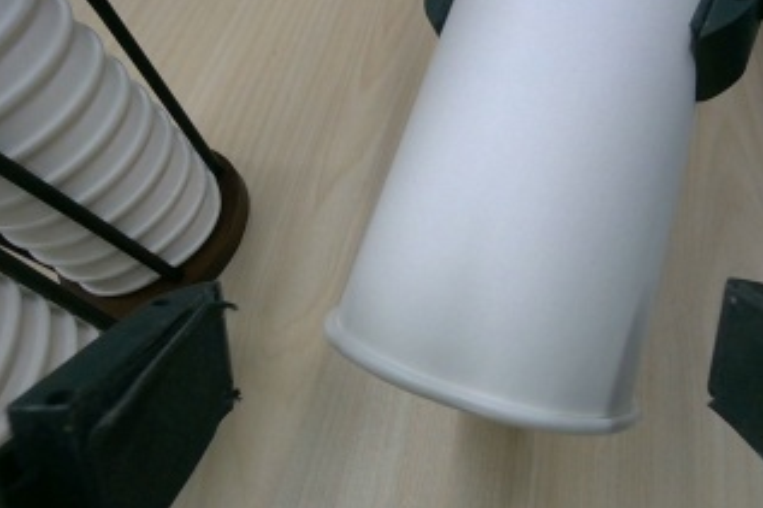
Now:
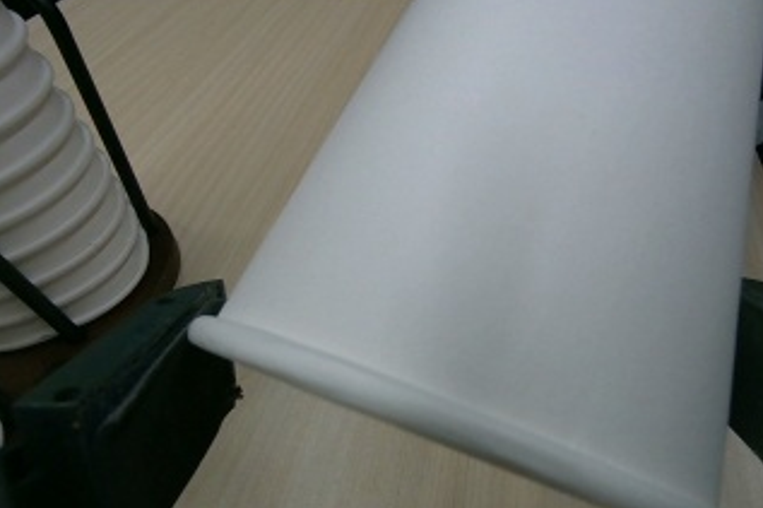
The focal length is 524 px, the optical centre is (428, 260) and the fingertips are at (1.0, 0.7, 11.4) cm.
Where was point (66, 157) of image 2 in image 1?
[132, 123]
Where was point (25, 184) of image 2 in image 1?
[104, 156]
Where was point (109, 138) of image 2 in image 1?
[164, 94]
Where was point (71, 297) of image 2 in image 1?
[164, 243]
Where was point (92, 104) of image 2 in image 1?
[139, 61]
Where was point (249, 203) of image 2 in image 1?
[300, 131]
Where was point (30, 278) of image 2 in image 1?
[128, 234]
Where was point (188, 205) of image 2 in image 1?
[247, 140]
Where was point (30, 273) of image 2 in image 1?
[127, 229]
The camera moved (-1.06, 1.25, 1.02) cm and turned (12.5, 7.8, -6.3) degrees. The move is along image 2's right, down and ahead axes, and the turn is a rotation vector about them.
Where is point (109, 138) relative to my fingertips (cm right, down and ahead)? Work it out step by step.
Same point in image 1: (164, 94)
Lens distortion: small
Corrected for the turn = (164, 94) rotated by (-12.5, -7.8, 6.3) degrees = (99, 173)
Parallax in y = 173 - 138 = 35 px
Pixels from centre = 173 - 260 = -87 px
Depth = (focal length * move down - pixels from centre * move ahead) / parallax = (524 * 1.25 - (-87) * 1.02) / 35 = (655 - (-88.74)) / 35 = 743.74 / 35 = 21.2 cm
Right of the camera = (x - centre x) * depth / focal length = (109 - 428) * 21.2 / 524 = -12.9 cm
Down from the camera = (y - centre y) * depth / focal length = (138 - 260) * 21.2 / 524 = -4.9 cm
From the fingertips = (right, down, depth) - fingertips = (-12.9, -4.9, 21.2) - (1.0, 0.7, 11.4) = (-13.9, -5.6, 9.8) cm
Would the fingertips close on that exact spot? no
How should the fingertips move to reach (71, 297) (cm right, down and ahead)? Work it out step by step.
Same point in image 1: (164, 243)
Lens distortion: small
Corrected for the turn = (164, 243) rotated by (-12.5, -7.8, 6.3) degrees = (61, 326)
Parallax in y = 326 - 297 = 29 px
Pixels from centre = 326 - 260 = 66 px
Depth = (focal length * move down - pixels from centre * move ahead) / parallax = (524 * 1.25 - 66 * 1.02) / 29 = (655 - 67.32) / 29 = 587.68 / 29 = 20.3 cm
Right of the camera: about -14.0 cm
Down from the camera: about 1.4 cm
From the fingertips = (right, down, depth) - fingertips = (-14.0, 1.4, 20.3) - (1.0, 0.7, 11.4) = (-15.0, 0.7, 8.9) cm
Would the fingertips close on that exact spot? no
